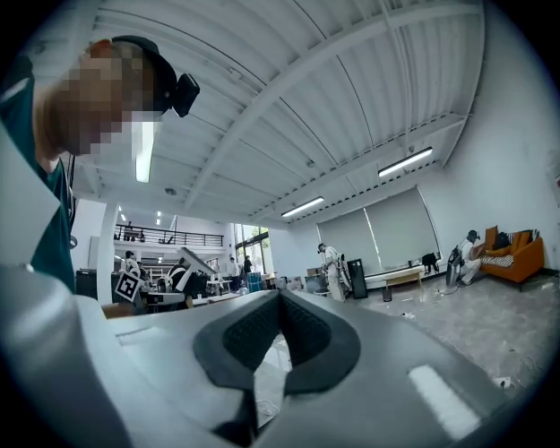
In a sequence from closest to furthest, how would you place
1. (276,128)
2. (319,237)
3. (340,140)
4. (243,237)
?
(276,128), (340,140), (319,237), (243,237)

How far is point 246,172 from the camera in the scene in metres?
2.338

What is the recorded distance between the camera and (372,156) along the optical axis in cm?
211.8

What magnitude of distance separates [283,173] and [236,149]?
3.409 feet

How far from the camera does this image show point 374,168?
9.065 ft

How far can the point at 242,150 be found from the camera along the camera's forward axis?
1.851 metres

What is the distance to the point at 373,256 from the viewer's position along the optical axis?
382.1 cm

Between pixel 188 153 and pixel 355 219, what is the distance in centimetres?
488.4

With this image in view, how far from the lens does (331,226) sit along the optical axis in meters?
4.871

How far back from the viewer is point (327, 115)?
4.768ft

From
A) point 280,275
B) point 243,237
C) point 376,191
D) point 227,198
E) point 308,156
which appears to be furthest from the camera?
point 243,237

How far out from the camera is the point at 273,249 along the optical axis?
20.772 ft

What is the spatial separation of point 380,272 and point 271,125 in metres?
4.825

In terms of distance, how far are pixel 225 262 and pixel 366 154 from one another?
26.910ft

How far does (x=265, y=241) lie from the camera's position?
677.6 cm

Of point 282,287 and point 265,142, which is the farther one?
point 282,287

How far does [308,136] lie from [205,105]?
142.1 cm

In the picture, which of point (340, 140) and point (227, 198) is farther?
point (227, 198)

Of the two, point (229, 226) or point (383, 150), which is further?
point (229, 226)

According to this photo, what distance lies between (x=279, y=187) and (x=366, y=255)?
11.680 ft

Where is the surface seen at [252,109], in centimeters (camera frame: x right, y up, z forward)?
(-29.2, 121.6, 116.7)

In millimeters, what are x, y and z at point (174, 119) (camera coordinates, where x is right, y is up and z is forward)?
(-1242, 1232, 1098)

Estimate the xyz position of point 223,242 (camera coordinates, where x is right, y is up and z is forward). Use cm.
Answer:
(-360.4, -117.9, 820.7)
